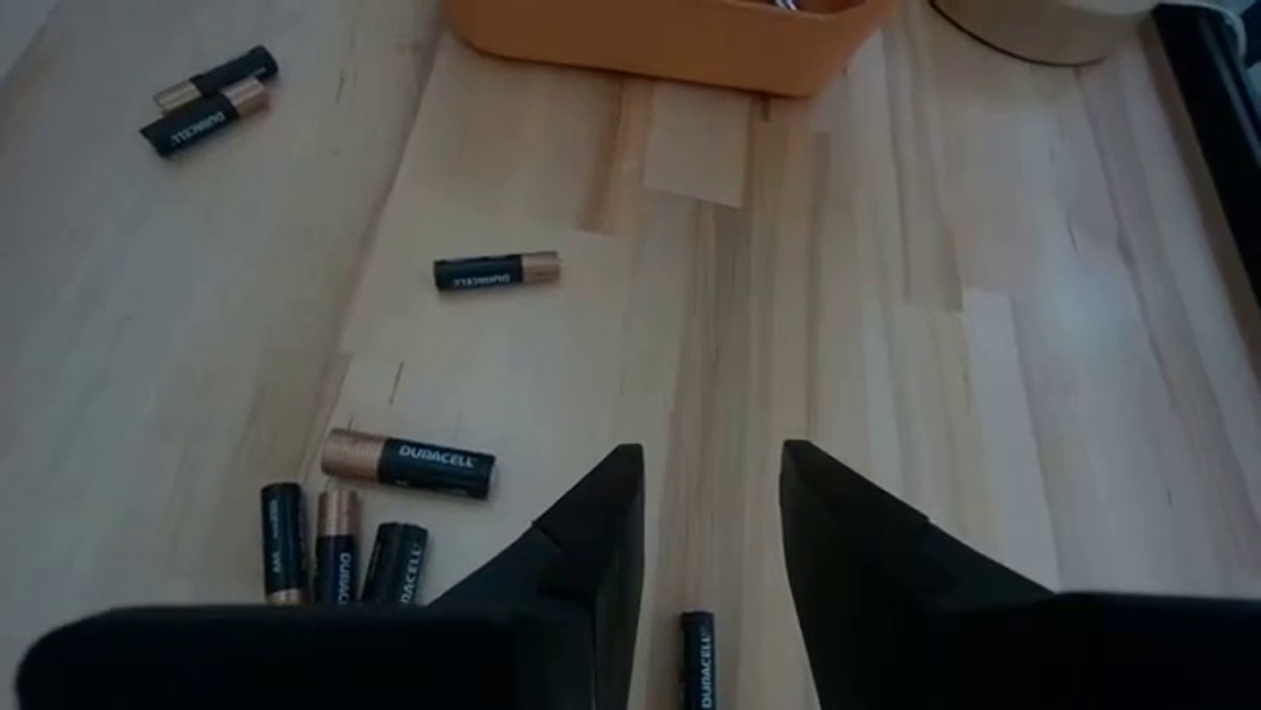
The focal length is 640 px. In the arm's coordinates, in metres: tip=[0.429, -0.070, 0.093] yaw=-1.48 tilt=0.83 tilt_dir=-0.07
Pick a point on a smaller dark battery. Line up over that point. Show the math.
Smaller dark battery: at (397, 565)
Spot straight below the gripper: (613, 558)
Error right in the image ≈ -0.062 m
Error up in the image ≈ -0.005 m
Image right, in the arm's axes = (cos(yaw), sin(yaw)) = (cos(-1.48), sin(-1.48)) = (0.091, -0.996)
Image up, in the arm's axes = (-sin(yaw), cos(yaw)) = (0.996, 0.091)
Move = error right · image right + error up · image up = -0.062 · (0.091, -0.996) + (-0.005) · (0.996, 0.091) = (-0.011, 0.061) m
Goal = tip + move = (0.429, -0.070) + (-0.011, 0.061) = (0.418, -0.009) m
Length of the move = √((-0.011)² + 0.061²) = 0.062 m
Already lined up (within 0.02 m)? 0.062 ≥ 0.02, so no
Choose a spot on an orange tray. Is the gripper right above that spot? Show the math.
Orange tray: at (730, 42)
Spot straight below the gripper: (613, 558)
Error right in the image ≈ 0.039 m
Error up in the image ≈ 0.194 m
Image right, in the arm's axes = (cos(yaw), sin(yaw)) = (cos(-1.48), sin(-1.48)) = (0.091, -0.996)
Image up, in the arm's axes = (-sin(yaw), cos(yaw)) = (0.996, 0.091)
Move = error right · image right + error up · image up = 0.039 · (0.091, -0.996) + 0.194 · (0.996, 0.091) = (0.197, -0.021) m
Goal = tip + move = (0.429, -0.070) + (0.197, -0.021) = (0.626, -0.091) m
Length of the move = √(0.197² + (-0.021)²) = 0.198 m
Lined up (within 0.02 m)? 0.198 ≥ 0.02, so no
